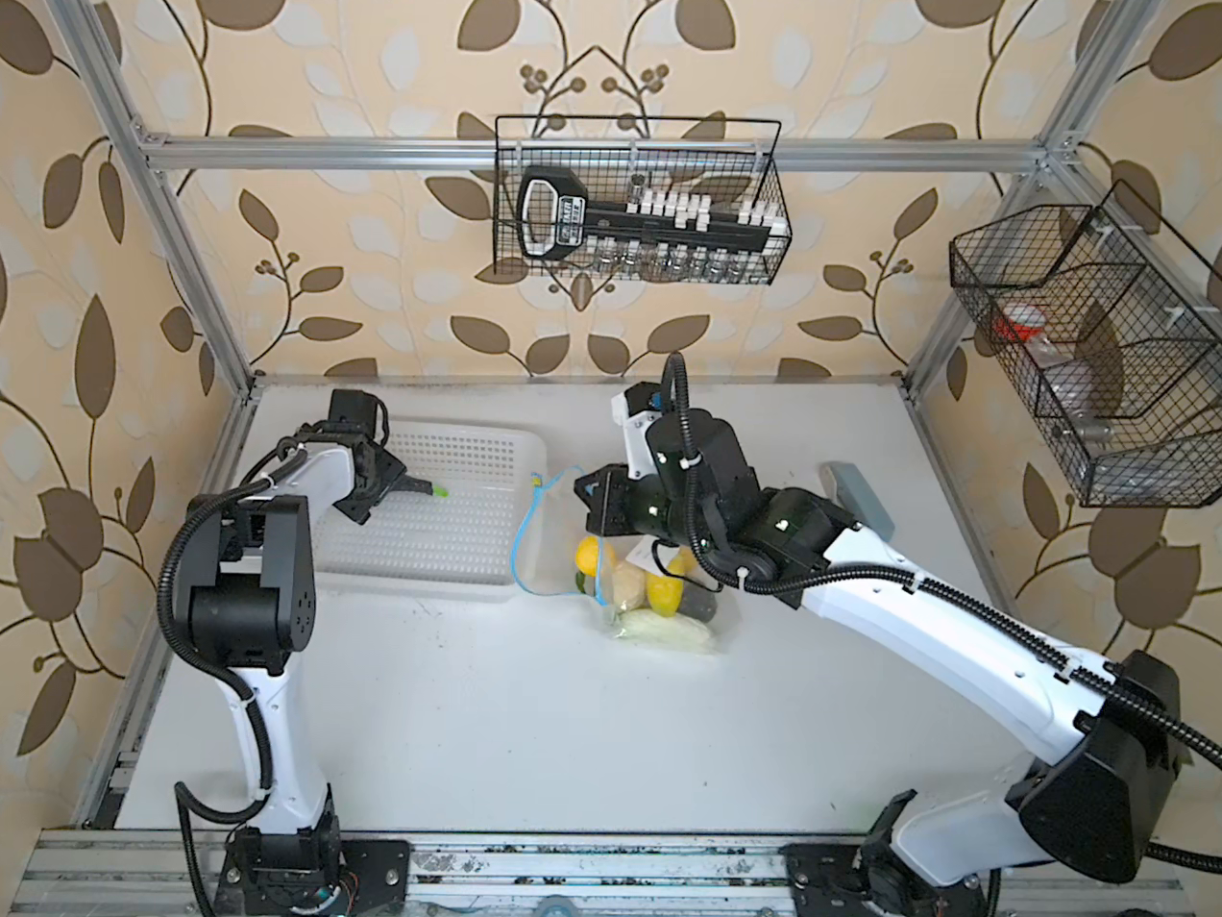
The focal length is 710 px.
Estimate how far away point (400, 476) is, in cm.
95.6
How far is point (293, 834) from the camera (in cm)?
64.4
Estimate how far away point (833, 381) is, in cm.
126.4
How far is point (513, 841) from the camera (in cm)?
78.1
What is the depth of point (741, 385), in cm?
123.7
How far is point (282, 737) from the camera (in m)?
0.600
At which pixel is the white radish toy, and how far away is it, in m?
(682, 633), 0.892 m
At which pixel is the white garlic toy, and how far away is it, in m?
(629, 589), 0.894 m
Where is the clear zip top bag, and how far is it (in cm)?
(649, 595), 88.9 cm
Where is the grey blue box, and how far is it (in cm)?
(846, 486), 102.4 cm
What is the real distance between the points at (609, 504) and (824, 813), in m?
0.471
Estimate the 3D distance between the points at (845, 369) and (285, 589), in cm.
105.6
